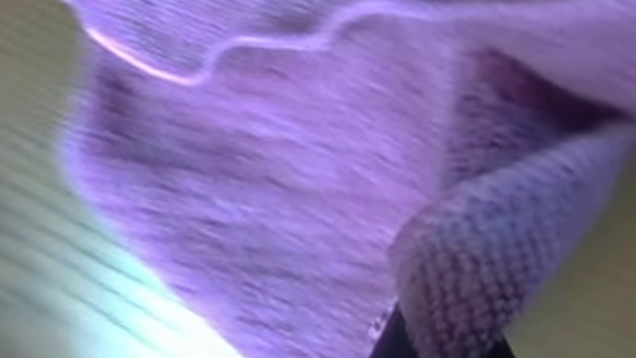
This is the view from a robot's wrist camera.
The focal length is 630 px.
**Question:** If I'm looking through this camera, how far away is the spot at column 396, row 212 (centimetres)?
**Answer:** 20

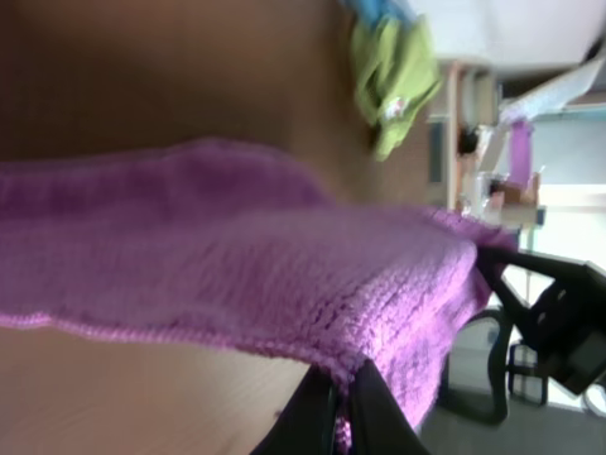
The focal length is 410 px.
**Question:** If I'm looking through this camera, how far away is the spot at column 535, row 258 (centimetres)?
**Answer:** 27

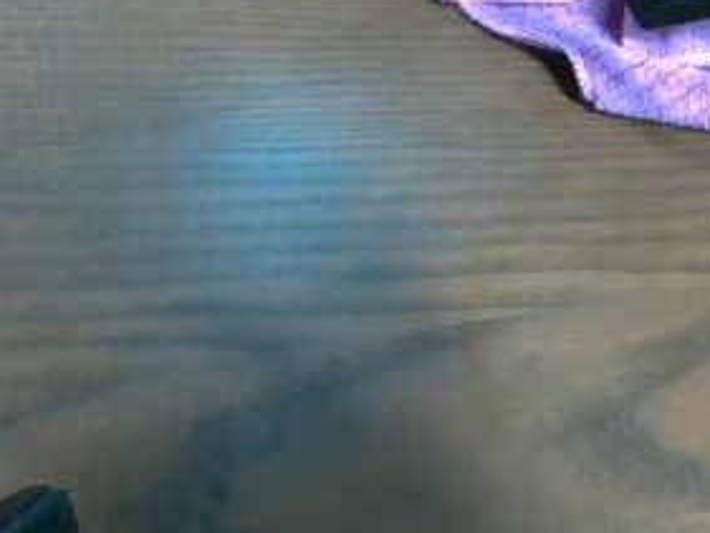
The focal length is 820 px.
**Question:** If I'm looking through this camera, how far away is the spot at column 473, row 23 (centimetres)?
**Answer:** 27

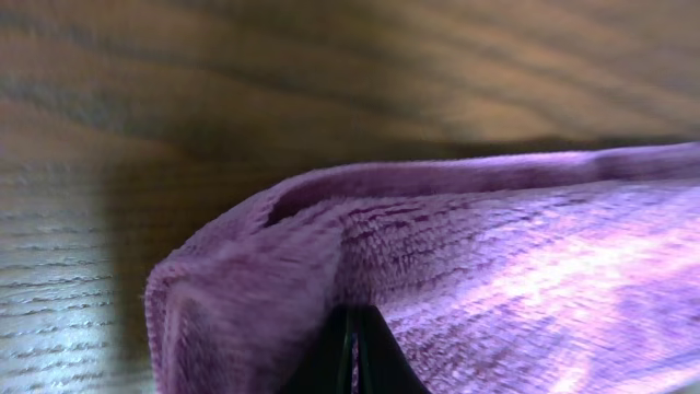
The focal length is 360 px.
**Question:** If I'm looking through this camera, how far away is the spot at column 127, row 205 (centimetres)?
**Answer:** 9

